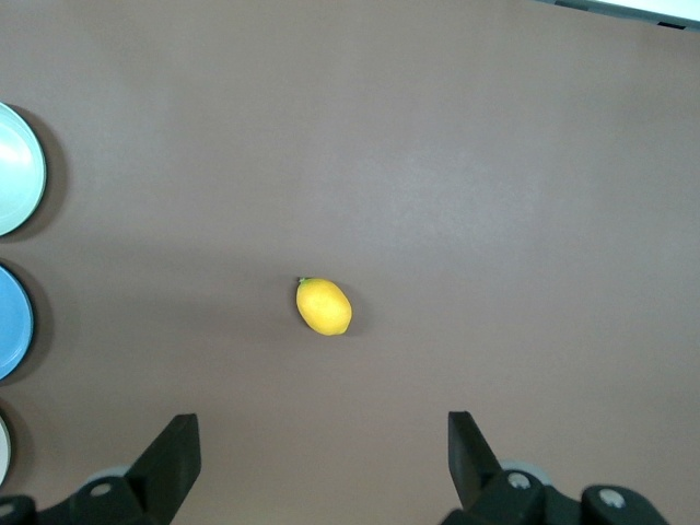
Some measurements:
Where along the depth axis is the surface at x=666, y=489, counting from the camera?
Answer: 62.2 centimeters
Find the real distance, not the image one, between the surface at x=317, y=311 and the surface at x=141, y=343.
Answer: 27.8 centimeters
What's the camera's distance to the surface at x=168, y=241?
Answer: 60.4 centimeters
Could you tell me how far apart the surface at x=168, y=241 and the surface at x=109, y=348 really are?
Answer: 18.4 centimeters
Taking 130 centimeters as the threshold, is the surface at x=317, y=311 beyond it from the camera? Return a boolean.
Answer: False
